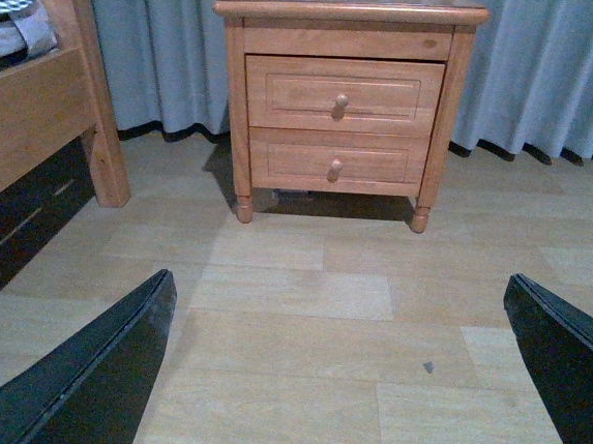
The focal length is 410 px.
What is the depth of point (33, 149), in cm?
69.1
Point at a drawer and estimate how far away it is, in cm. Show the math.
Pixel: (294, 92)
Edge pixels: (248, 91), (437, 100)
Size in the image = √((437 − 248)² + (100 − 91)²) = 189 px
True size ≈ 36.3 cm
Depth = focal length × true size / size in the image = 410 × 36.3 / 189 = 78.7 cm
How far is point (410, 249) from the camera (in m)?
0.910
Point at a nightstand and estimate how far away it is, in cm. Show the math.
Pixel: (347, 74)
Edge pixels: (229, 98), (456, 112)
Size in the image = √((456 − 229)² + (112 − 98)²) = 227 px
True size ≈ 43.2 cm
Depth = focal length × true size / size in the image = 410 × 43.2 / 227 = 78.0 cm
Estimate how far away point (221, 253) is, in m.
0.881
